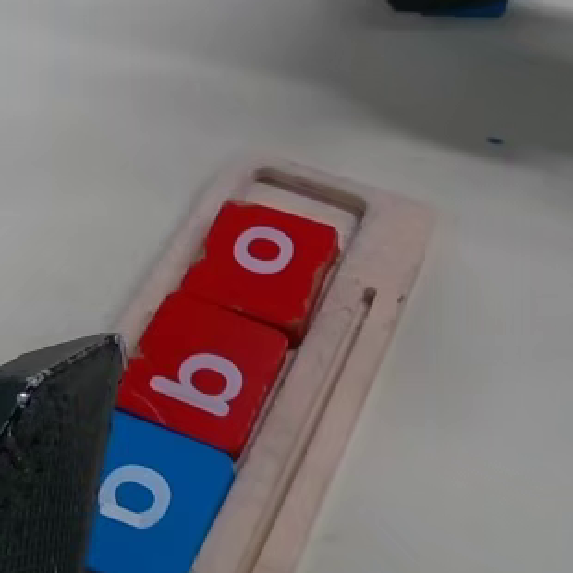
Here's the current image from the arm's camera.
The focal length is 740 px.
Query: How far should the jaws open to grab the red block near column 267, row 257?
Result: 3.1 cm
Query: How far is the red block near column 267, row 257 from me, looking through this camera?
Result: 17.9 cm
